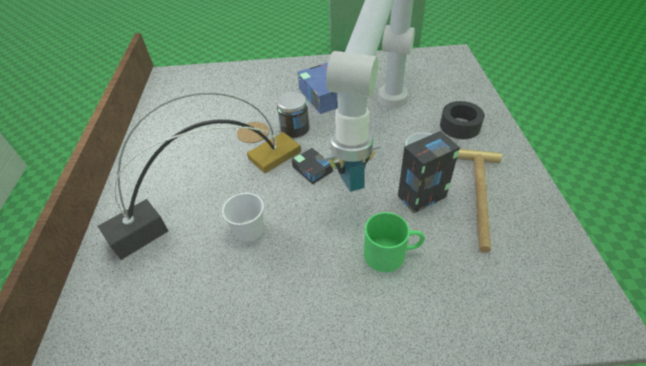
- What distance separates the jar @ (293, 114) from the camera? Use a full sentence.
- From the viewpoint of this photo, the jar @ (293, 114) is 108.5 cm away.
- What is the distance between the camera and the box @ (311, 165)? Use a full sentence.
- The box @ (311, 165) is at a depth of 102.7 cm.
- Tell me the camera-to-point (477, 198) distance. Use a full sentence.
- The z-distance from the camera to point (477, 198) is 93.9 cm.
